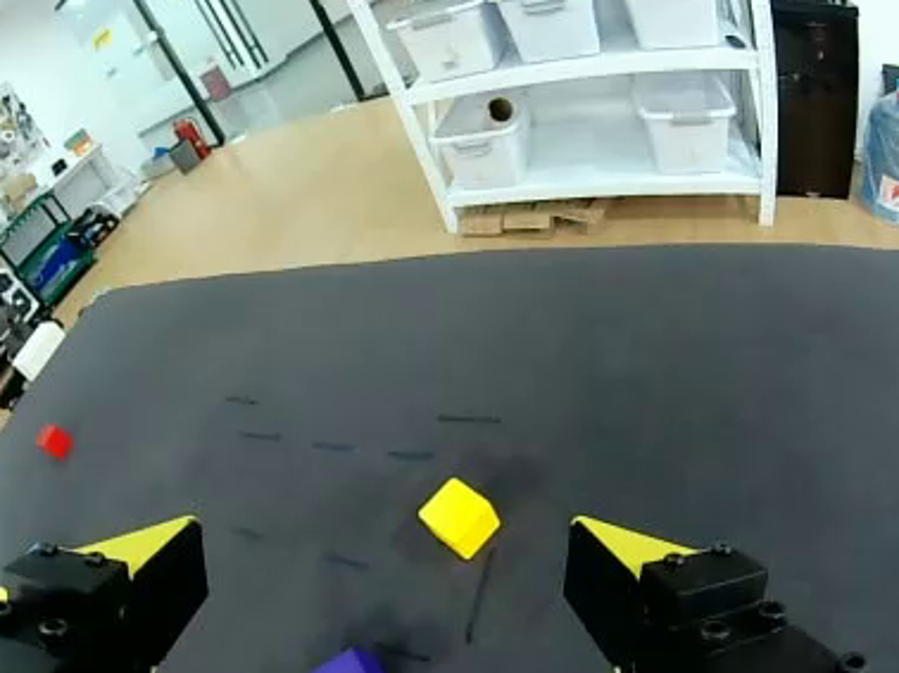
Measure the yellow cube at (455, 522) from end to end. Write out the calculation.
True size ≈ 3.3 cm
Edges: (439, 539), (482, 497)
Size in the image = √((482 - 439)² + (539 - 497)²) = 60 px
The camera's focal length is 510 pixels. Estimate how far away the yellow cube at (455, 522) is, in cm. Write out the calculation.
Distance = focal length × true size / size in the image = 510 × 3.3 / 60 = 28.1 cm
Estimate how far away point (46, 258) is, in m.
3.387
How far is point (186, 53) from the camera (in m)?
3.360
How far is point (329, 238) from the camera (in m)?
2.147
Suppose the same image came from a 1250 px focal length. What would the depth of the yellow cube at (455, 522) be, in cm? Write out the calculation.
Distance = focal length × true size / size in the image = 1250 × 3.3 / 60 = 68.8 cm
